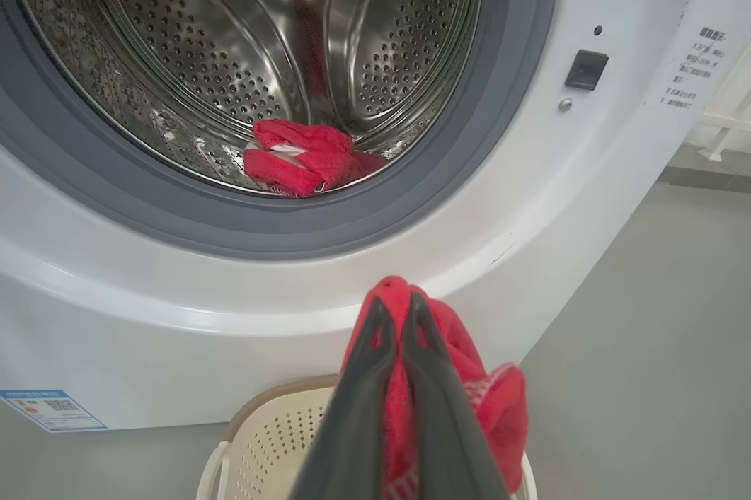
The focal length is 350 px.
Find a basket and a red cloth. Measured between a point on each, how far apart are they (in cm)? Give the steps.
Basket: pixel (258, 455), depth ≈ 38.3 cm
Red cloth: pixel (336, 165), depth ≈ 30.1 cm
Gap across the image ≈ 31.7 cm
Depth gap = 38.3 - 30.1 = 8.2 cm
Straight-line distance = sqrt(gap across the image^2 + depth gap^2) = sqrt(31.7^2 + 8.2^2) = 32.7 cm
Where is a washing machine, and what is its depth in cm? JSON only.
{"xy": [157, 285], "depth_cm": 27.6}
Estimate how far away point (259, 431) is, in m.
0.37
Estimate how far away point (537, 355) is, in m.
0.63
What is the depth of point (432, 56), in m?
0.50
